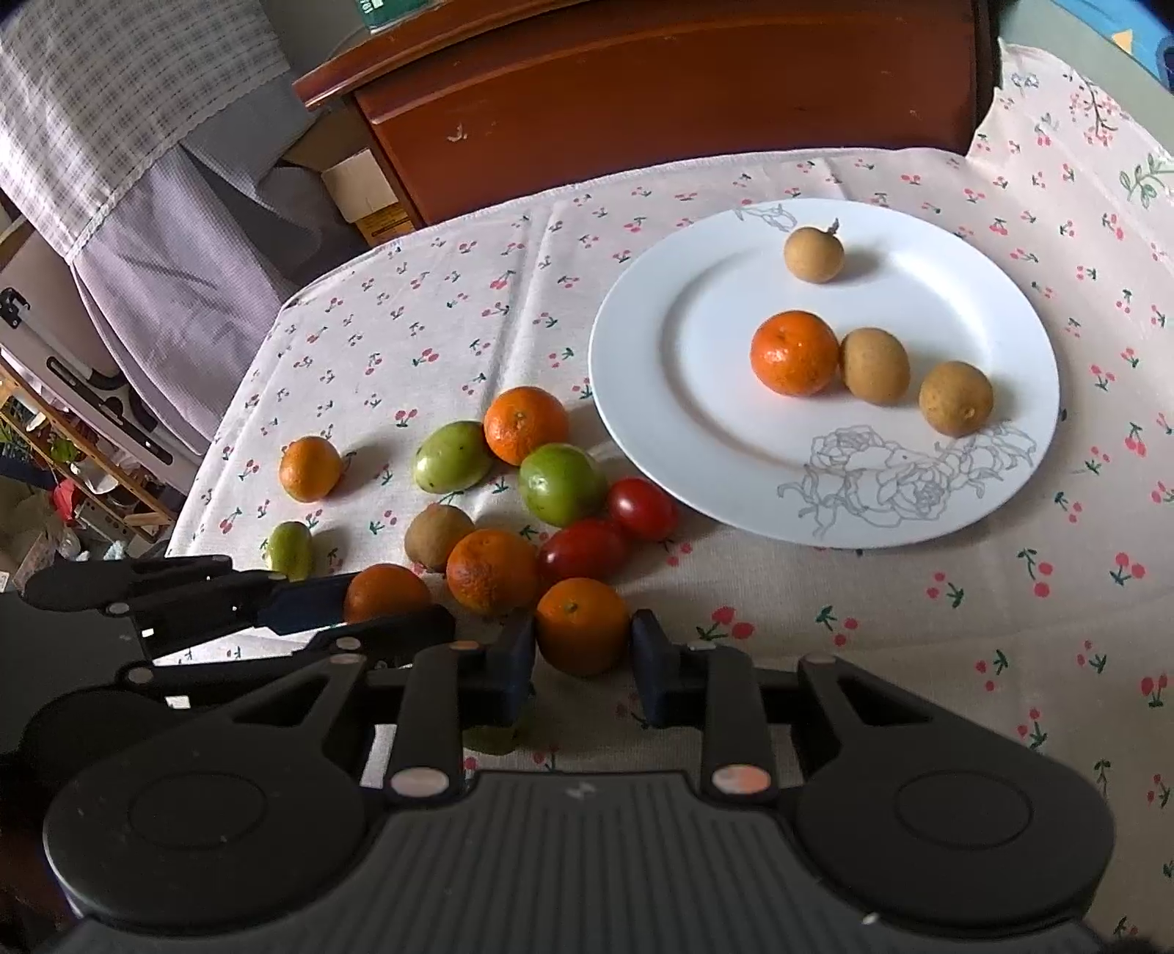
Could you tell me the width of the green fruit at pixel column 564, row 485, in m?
0.029 m
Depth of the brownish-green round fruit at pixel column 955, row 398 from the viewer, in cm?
15.1 cm
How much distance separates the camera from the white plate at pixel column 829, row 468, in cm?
17.5 cm
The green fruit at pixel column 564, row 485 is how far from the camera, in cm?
18.6 cm
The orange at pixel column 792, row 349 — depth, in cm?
17.8 cm
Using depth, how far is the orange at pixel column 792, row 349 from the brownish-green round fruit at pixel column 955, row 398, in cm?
6.1 cm
